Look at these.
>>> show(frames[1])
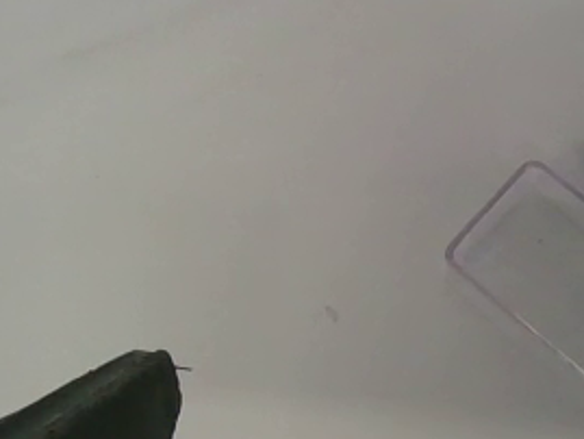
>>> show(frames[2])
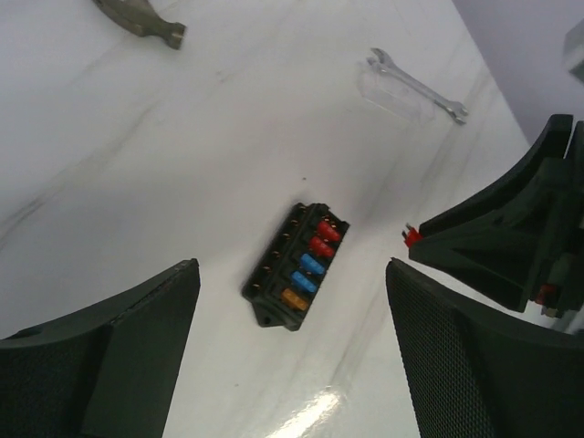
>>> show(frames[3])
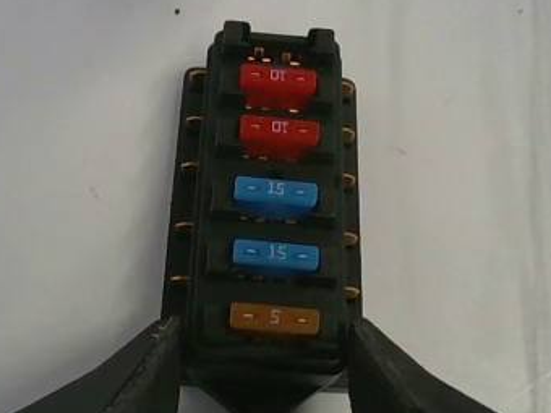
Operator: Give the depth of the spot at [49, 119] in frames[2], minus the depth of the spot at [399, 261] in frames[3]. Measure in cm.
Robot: 5.2 cm.
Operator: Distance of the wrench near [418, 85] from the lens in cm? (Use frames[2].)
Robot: About 45.2 cm.
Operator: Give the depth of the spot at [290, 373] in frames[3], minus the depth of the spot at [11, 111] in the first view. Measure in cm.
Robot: -14.5 cm.
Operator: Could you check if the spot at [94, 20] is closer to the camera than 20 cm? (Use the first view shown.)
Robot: No.
